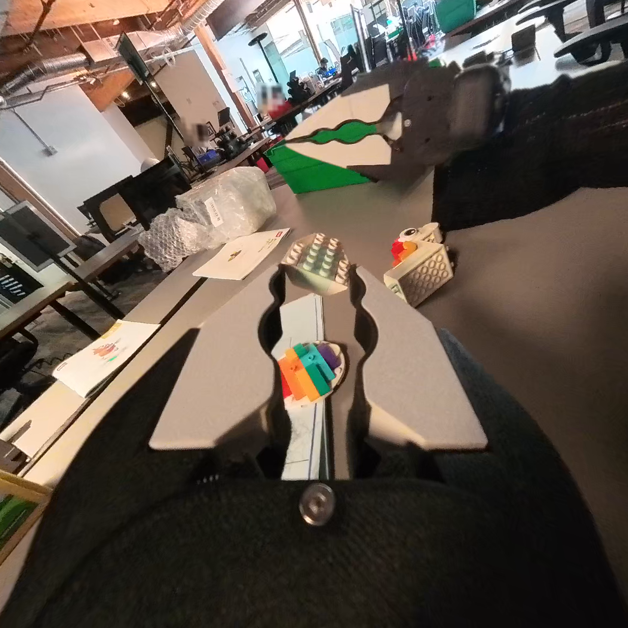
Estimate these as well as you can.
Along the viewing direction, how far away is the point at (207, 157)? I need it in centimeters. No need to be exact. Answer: 411 centimeters.
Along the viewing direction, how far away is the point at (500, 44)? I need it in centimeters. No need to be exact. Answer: 136 centimeters.
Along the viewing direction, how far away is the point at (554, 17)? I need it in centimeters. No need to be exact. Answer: 141 centimeters.
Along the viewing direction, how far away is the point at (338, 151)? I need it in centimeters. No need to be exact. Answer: 27 centimeters.
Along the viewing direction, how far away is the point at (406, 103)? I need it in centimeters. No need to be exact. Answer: 24 centimeters.
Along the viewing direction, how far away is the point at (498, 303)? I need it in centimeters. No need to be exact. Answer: 21 centimeters.
